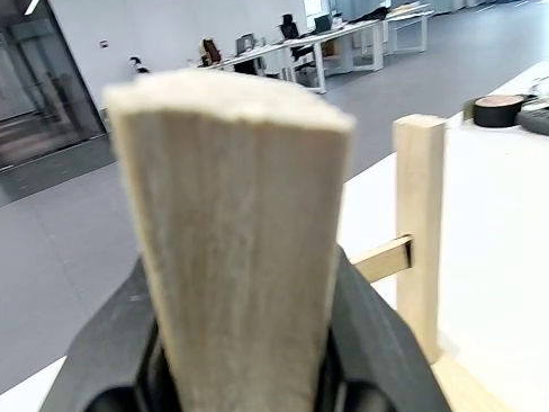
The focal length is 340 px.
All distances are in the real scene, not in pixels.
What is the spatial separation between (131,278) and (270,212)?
0.033m

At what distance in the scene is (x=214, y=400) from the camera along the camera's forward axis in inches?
2.29

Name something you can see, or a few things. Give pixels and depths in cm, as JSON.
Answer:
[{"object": "leg", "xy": [237, 280], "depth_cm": 5.2}]

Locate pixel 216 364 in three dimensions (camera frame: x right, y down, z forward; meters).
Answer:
(-0.010, 0.026, 0.055)

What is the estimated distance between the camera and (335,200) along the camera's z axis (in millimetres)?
50

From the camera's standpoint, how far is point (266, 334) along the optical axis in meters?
0.054

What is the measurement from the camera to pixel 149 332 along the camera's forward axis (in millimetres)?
55

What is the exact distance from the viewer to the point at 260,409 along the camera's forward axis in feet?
0.196

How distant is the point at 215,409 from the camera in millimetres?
59

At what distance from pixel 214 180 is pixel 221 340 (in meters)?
0.026

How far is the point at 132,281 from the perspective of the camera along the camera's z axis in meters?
0.063

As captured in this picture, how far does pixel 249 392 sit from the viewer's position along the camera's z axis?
0.058 meters

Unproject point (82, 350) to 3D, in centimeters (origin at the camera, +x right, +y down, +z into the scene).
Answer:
(-3.1, 2.3, 5.4)
